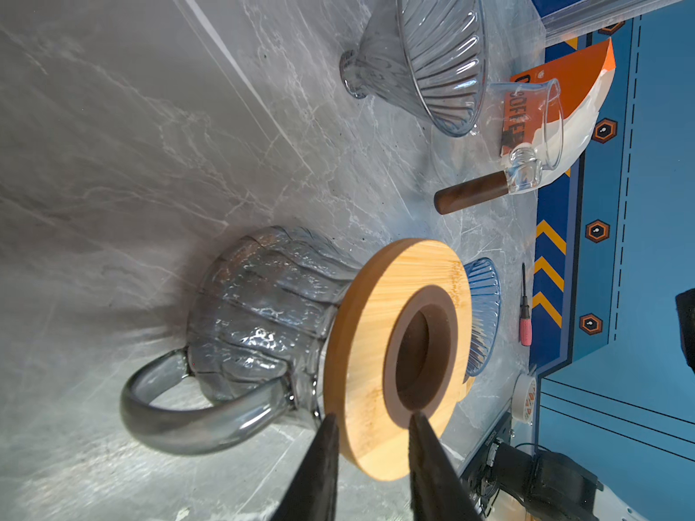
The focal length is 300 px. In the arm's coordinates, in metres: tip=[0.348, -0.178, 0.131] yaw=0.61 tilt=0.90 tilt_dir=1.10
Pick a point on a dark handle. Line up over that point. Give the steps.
Dark handle: pixel (467, 194)
Where the gripper would land: (324, 402)
Error right in the image ~ 0.192 m
Error up in the image ~ 0.090 m
Image right, in the arm's axes = (cos(yaw), sin(yaw)) = (cos(0.61), sin(0.61)) = (0.820, 0.573)
Image up, in the arm's axes = (-sin(yaw), cos(yaw)) = (-0.573, 0.820)
Move = error right * image right + error up * image up = 0.192 * (0.820, 0.573) + 0.090 * (-0.573, 0.820) = (0.106, 0.184) m
Goal = tip + move = (0.348, -0.178) + (0.106, 0.184) = (0.454, 0.006) m
Distance to move = sqrt(0.106**2 + 0.184**2) = 0.212 m
Already lined up (within 0.02 m)? 0.212 >= 0.02, so no
